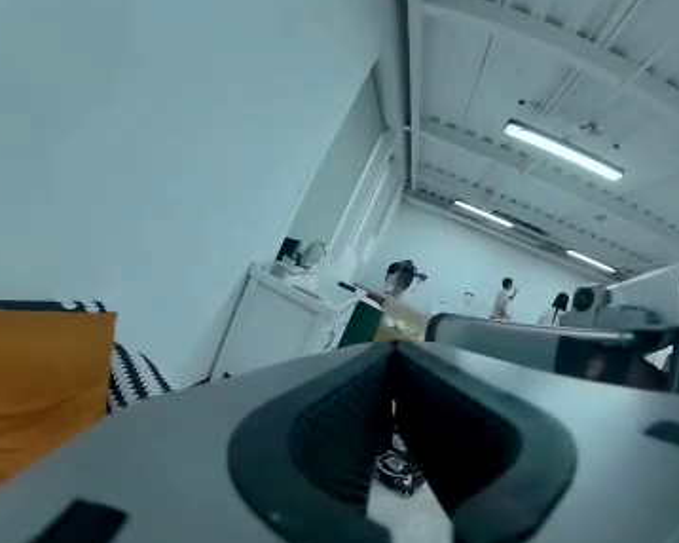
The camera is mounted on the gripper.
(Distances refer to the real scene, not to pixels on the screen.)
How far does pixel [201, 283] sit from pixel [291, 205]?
2.2 feet
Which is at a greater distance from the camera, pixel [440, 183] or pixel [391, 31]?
Pixel [440, 183]
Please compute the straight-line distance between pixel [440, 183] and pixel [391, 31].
10.0 feet
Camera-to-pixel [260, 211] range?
4.6 feet
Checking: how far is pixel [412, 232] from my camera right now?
16.4 feet
